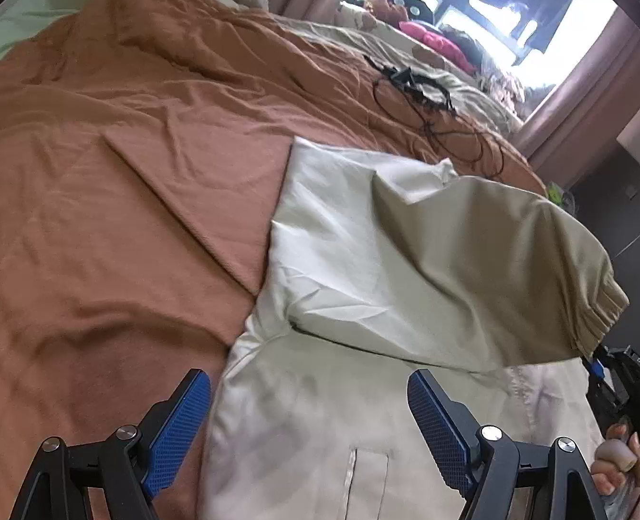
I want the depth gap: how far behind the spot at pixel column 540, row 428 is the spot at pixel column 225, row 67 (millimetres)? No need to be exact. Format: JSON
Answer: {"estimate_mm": 169}
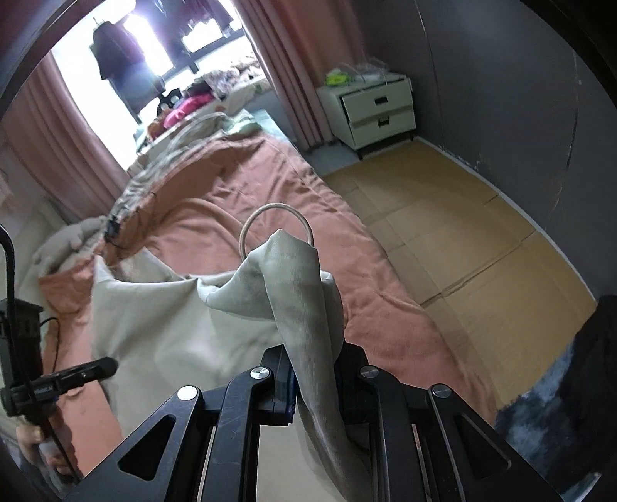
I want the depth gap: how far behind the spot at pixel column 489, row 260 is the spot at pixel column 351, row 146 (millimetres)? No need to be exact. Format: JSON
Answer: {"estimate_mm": 565}
